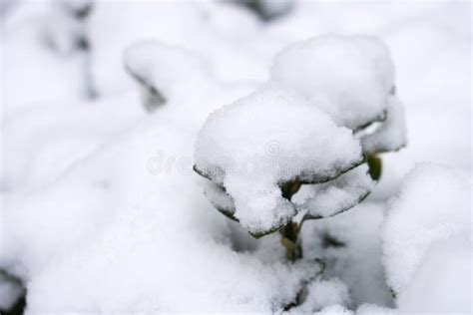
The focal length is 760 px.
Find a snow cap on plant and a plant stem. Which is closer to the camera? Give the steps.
Snow cap on plant: at (270, 156), depth: about 28.1 cm
Plant stem: at (291, 225), depth: about 31.2 cm
Compare the depths: 28.1 < 31.2
Closer to the camera: snow cap on plant
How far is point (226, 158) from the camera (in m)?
0.282
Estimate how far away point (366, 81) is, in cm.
32.4
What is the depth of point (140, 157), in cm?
36.1
